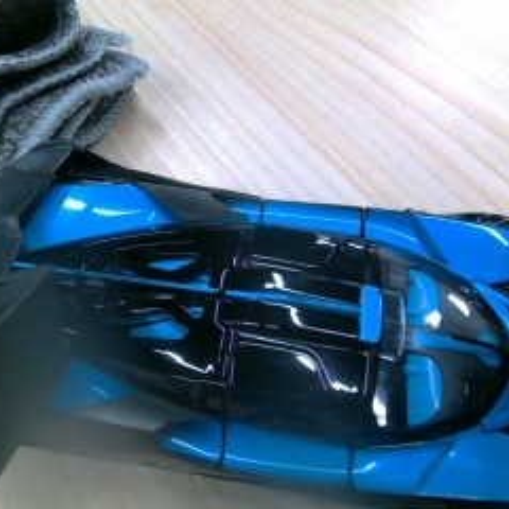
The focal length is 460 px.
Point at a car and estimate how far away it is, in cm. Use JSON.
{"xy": [289, 329], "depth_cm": 8.8}
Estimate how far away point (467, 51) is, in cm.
17.2
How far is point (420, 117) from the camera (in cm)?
15.7
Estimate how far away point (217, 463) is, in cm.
8.9
